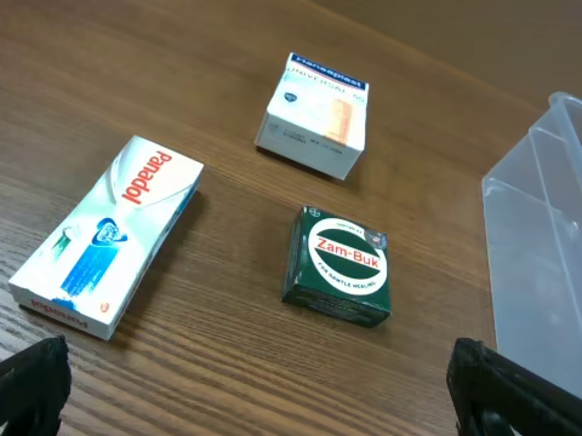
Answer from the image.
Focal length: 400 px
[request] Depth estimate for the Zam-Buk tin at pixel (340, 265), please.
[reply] about 0.241 metres
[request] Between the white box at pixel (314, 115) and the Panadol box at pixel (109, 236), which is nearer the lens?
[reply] the Panadol box
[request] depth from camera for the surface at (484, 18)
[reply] about 0.528 metres
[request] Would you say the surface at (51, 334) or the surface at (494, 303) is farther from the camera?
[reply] the surface at (494, 303)
